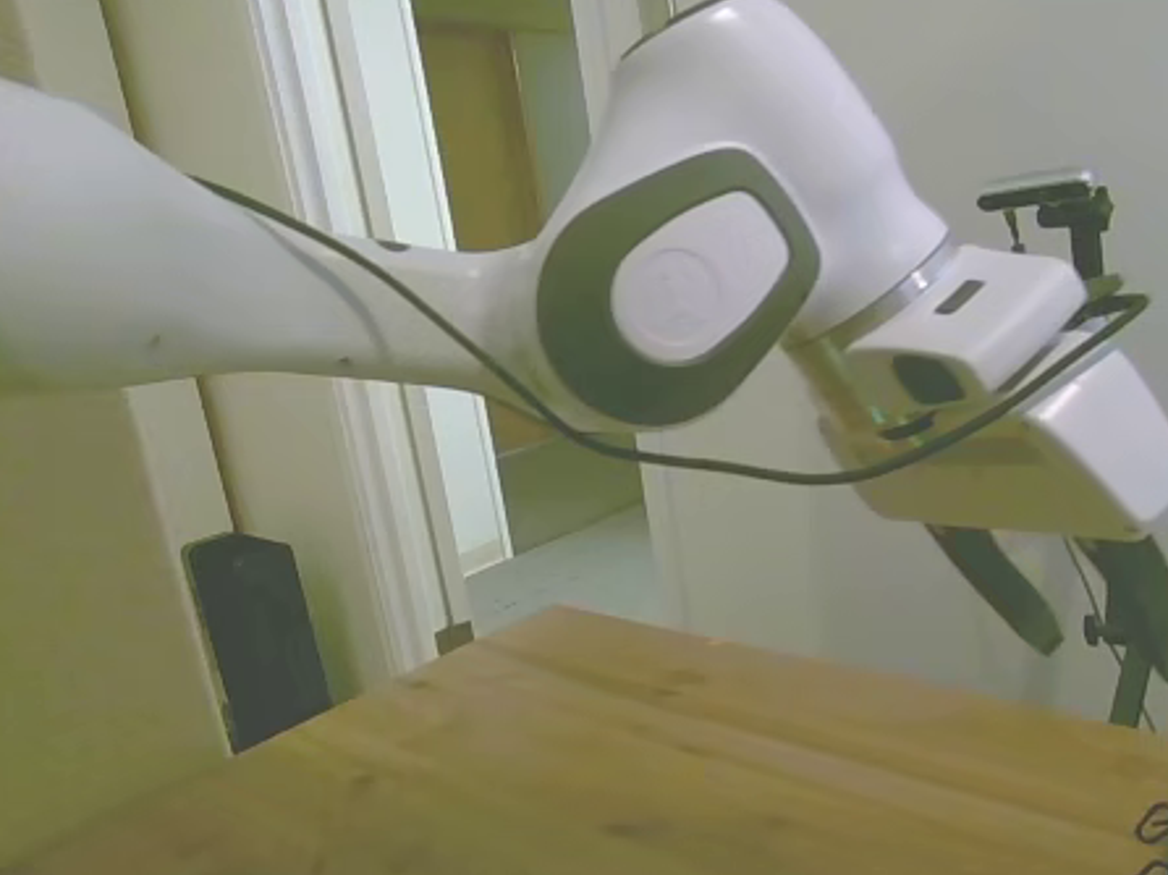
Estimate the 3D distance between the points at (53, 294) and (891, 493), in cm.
36.6
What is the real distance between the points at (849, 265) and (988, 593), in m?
0.213
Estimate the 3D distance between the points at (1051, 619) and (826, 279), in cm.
24.2
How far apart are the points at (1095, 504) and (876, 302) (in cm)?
11.5
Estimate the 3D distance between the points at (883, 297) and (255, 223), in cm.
25.5
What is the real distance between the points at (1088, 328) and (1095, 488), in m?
0.060
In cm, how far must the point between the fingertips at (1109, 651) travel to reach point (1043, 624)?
4.1
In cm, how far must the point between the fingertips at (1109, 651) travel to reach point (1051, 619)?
4.1
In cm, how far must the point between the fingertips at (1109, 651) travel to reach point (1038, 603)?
4.5
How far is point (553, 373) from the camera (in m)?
0.381
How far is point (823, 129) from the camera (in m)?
0.395
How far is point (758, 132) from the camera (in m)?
0.389
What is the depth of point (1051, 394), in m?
0.376
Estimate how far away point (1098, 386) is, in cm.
37.9
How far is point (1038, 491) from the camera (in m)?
0.419
